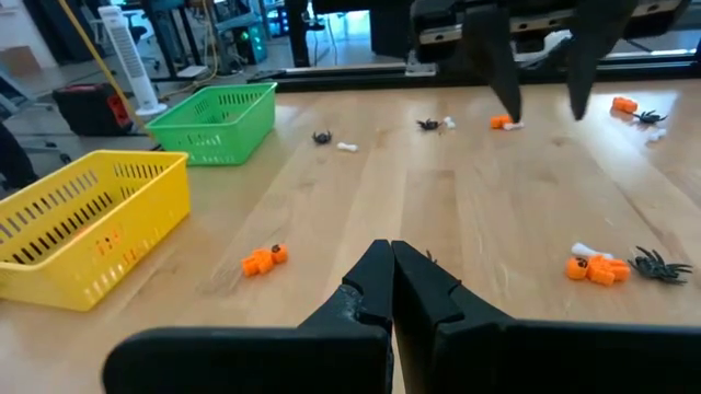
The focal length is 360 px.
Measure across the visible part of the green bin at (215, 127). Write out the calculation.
Physical size ≈ 14.9 cm
Edge pixels: (148, 124), (273, 124)
Size in the image = 273 - 148 = 125 px
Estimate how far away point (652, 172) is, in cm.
32.3
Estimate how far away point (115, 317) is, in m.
0.240
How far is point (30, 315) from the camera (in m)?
0.248
